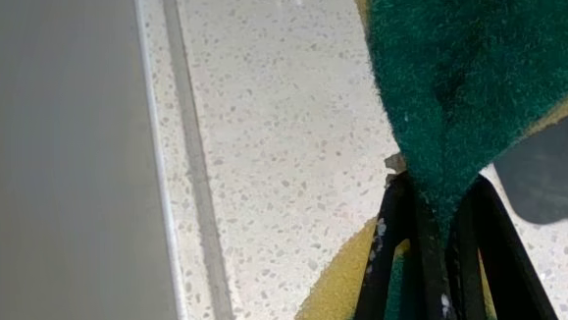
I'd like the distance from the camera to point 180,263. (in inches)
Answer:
11.7 in
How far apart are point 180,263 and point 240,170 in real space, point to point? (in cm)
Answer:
8.8 cm
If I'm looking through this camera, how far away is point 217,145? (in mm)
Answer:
384 mm
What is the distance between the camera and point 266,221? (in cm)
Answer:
35.3 cm
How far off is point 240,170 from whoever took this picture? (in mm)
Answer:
373 mm
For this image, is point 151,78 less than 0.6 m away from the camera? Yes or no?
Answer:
yes
